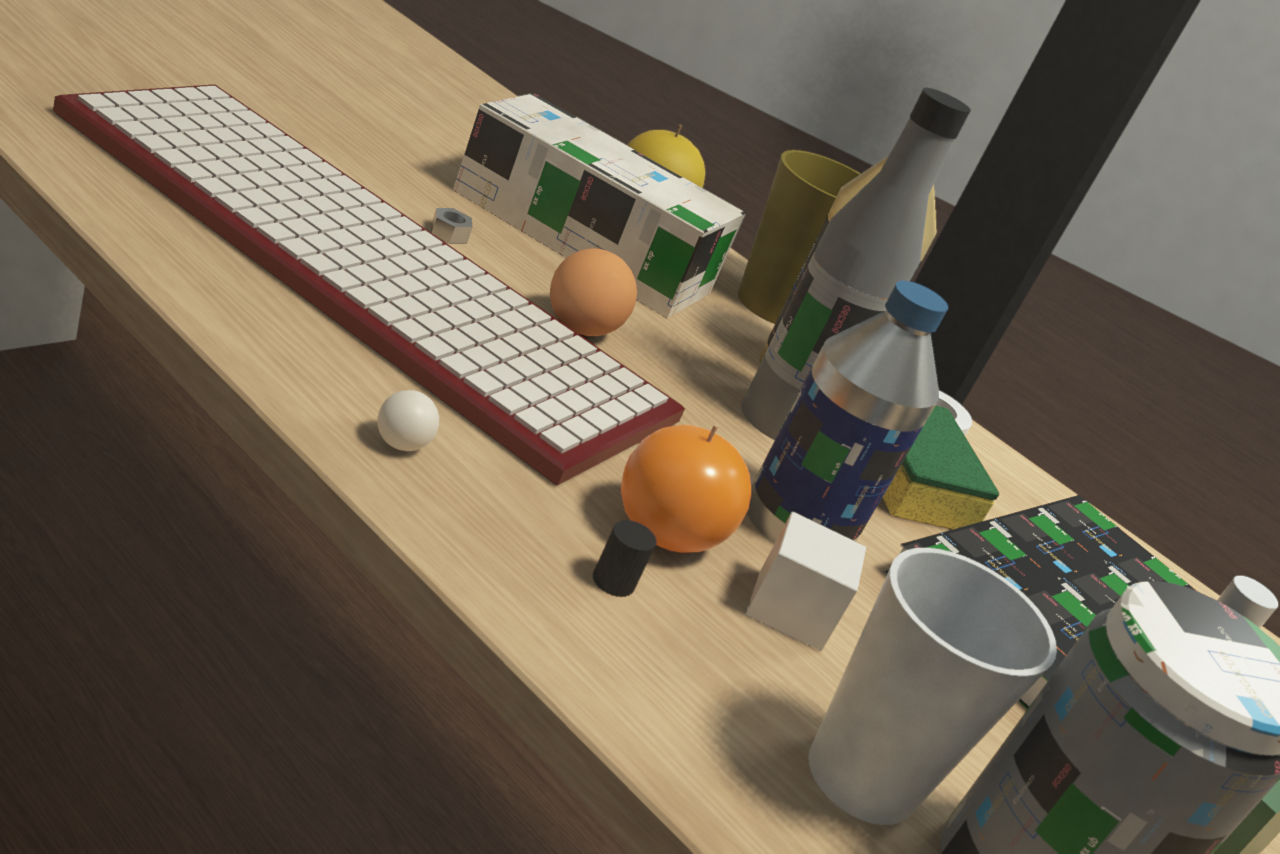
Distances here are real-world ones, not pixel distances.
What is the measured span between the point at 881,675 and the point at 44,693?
1067mm

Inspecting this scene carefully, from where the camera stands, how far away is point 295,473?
64.7 centimetres

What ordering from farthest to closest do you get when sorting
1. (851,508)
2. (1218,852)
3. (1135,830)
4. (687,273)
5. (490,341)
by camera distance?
(687,273), (490,341), (851,508), (1218,852), (1135,830)

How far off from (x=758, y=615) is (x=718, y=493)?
0.067 m

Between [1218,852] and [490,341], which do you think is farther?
[490,341]

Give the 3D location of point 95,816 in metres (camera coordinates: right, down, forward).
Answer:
(-0.516, 0.369, 1.226)

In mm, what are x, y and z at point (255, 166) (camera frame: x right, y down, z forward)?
(-250, -170, 842)

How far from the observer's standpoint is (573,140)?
36.94 inches

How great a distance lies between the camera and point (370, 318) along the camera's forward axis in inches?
29.26

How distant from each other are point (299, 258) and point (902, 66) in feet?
11.136

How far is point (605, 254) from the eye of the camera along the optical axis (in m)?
0.828

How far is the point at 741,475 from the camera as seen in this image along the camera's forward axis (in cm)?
66.5

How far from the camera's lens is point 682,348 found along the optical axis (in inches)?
35.01

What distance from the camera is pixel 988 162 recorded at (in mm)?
2325

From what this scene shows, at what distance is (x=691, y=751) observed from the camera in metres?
0.568

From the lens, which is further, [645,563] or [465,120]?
[465,120]

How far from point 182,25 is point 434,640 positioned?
666 mm
